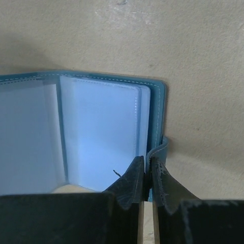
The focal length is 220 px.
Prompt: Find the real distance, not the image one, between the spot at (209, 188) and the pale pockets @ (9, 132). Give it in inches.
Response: approx 6.0 inches

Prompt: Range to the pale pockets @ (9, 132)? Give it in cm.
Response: Approximately 15.6 centimetres.

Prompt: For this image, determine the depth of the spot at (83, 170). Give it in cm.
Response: Its depth is about 19.6 centimetres.

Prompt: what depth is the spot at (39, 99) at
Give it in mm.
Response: 169 millimetres or so.

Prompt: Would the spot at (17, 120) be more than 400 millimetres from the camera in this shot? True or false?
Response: False

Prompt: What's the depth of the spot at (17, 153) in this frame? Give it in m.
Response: That's 0.164 metres.

